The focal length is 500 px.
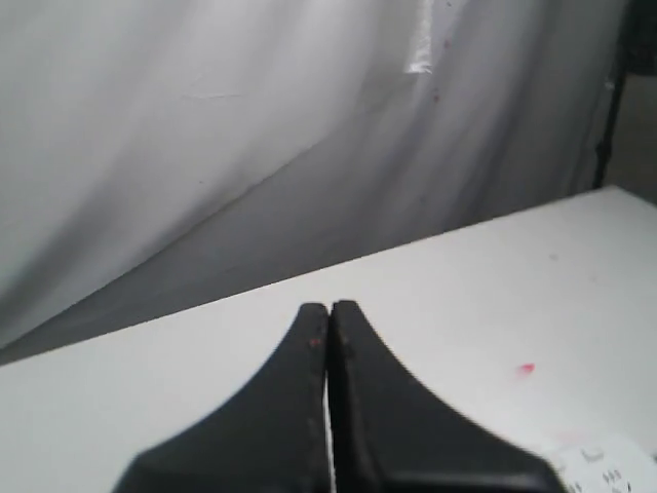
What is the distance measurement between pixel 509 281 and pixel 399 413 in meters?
0.715

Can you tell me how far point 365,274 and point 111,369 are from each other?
378 mm

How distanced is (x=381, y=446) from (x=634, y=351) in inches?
26.31

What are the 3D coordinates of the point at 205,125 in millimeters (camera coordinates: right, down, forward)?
(-213, -172, 891)

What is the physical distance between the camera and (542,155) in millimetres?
1266

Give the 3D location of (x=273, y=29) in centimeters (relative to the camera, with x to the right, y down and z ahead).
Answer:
(-8.9, -32.8, 85.6)

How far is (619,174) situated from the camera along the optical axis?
1.300m

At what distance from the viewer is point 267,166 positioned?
1.000 meters

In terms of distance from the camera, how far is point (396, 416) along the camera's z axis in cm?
7.0

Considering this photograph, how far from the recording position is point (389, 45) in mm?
977

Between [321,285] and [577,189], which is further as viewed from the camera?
[577,189]

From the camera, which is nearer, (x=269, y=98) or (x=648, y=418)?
(x=648, y=418)

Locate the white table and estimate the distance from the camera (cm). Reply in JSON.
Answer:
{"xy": [153, 390], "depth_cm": 62.6}

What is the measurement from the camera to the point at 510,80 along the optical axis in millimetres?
1107

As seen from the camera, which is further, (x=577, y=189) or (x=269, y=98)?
(x=577, y=189)

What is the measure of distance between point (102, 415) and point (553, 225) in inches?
28.28

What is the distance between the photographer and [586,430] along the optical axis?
0.526m

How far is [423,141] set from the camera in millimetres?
1152
